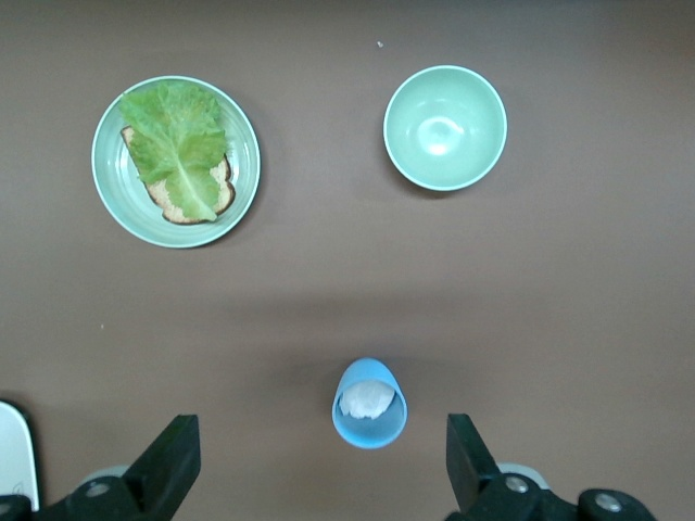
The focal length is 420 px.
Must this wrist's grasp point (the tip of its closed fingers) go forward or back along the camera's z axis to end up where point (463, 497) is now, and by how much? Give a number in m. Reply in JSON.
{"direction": "back", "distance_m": 0.038}

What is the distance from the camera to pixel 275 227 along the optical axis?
1.720 ft

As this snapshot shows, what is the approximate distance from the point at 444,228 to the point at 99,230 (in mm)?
433

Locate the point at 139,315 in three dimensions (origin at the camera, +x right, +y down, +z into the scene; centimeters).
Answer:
(-27.0, 6.4, 53.6)

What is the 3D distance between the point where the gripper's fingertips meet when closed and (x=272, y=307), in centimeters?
38.1

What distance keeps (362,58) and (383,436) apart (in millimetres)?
441

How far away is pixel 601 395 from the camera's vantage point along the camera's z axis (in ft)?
1.781

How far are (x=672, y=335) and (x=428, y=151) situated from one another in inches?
15.49

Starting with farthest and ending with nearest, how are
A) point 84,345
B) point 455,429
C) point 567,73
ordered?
point 84,345, point 567,73, point 455,429

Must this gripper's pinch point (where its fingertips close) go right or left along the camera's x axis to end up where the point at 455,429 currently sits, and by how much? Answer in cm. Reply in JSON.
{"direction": "right", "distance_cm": 4.4}

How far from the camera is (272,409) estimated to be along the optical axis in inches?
21.55

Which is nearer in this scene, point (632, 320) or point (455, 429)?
point (455, 429)

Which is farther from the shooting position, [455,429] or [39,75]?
[39,75]

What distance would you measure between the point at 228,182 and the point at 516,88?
36.6cm

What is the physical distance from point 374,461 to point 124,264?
41.2 cm

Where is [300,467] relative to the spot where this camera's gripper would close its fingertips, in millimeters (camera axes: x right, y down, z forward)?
(-57, 206, 391)

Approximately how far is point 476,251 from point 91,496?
19.05 inches

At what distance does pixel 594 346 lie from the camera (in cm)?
53.7

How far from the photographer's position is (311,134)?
1.682 feet

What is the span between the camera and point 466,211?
0.521 m

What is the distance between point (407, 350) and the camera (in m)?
0.539

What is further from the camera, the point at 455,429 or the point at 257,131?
the point at 257,131

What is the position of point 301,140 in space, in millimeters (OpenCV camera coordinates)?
(-61, -152, 514)

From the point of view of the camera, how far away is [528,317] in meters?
0.533

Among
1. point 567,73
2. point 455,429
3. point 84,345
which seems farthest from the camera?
point 84,345

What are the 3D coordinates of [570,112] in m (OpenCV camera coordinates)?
(0.267, -0.186, 0.508)

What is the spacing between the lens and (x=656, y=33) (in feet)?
1.636
